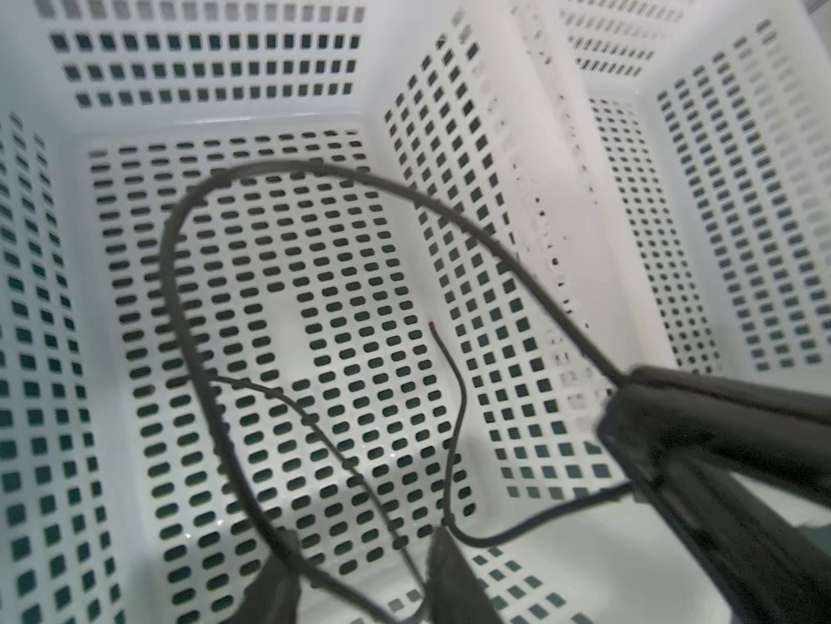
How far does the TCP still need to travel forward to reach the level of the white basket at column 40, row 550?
Still 29 mm.
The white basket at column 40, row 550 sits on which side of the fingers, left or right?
The answer is left.
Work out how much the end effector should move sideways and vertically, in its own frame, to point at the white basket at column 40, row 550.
It's 111 mm to the left and 36 mm down in the gripper's frame.
